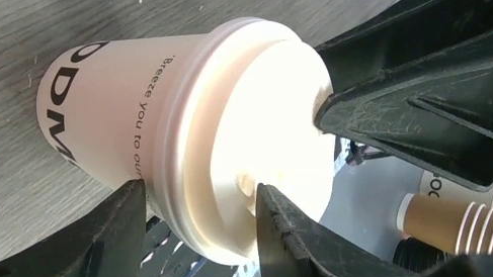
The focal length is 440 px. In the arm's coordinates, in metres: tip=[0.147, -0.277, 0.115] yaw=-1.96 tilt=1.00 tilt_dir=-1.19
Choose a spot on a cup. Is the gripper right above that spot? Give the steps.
Cup: at (179, 111)
Going straight down, the gripper lands at: (198, 191)
Error right in the image ≈ -0.009 m
Error up in the image ≈ 0.029 m
Image right, in the arm's axes = (cos(yaw), sin(yaw)) = (cos(-1.96), sin(-1.96)) = (-0.379, -0.925)
Image up, in the arm's axes = (-sin(yaw), cos(yaw)) = (0.925, -0.379)
Move = error right * image right + error up * image up = -0.009 * (-0.379, -0.925) + 0.029 * (0.925, -0.379) = (0.030, -0.003) m
Target = tip + move = (0.147, -0.277) + (0.030, -0.003) = (0.177, -0.280) m
Length of the move = sqrt(0.030^2 + (-0.003)^2) = 0.030 m
Lined up (within 0.02 m)? 0.030 >= 0.02, so no
